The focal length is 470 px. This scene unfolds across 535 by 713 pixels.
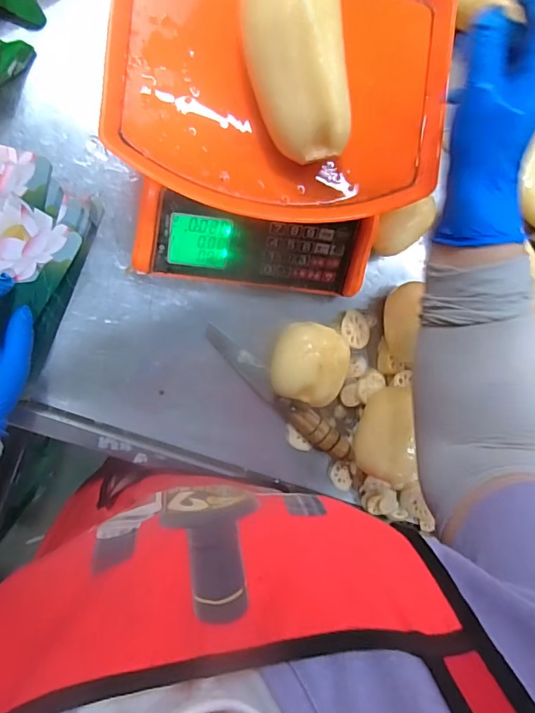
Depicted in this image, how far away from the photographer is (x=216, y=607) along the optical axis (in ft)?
0.72

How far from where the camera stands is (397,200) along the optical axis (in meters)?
0.41

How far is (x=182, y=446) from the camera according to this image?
0.52m

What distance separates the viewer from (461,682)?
0.19 meters

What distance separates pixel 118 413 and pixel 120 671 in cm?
33.2

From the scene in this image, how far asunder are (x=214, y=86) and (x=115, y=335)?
26.3 centimetres

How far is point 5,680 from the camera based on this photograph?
0.18m

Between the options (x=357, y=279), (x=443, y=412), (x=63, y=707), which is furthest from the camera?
(x=357, y=279)

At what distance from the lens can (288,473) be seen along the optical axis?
53.6 cm

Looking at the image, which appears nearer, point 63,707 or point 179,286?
point 63,707

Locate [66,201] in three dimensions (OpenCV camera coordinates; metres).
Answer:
(-0.195, -0.152, 0.441)

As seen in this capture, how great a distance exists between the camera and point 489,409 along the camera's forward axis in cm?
34.5

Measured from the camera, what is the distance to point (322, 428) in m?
0.52

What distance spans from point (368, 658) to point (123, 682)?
9.7 centimetres

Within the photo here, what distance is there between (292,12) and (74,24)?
0.899 ft

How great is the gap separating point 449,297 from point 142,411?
1.079 feet

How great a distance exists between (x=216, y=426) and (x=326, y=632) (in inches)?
13.01

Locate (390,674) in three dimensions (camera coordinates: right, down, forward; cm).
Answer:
(4.8, 12.4, 19.5)

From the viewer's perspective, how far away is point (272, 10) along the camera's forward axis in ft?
1.03

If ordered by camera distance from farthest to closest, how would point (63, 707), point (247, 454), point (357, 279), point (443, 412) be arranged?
1. point (247, 454)
2. point (357, 279)
3. point (443, 412)
4. point (63, 707)

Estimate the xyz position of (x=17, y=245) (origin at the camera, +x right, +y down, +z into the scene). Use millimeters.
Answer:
(-238, -107, 434)

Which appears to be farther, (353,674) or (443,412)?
(443,412)

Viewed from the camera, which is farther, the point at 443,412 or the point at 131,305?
the point at 131,305
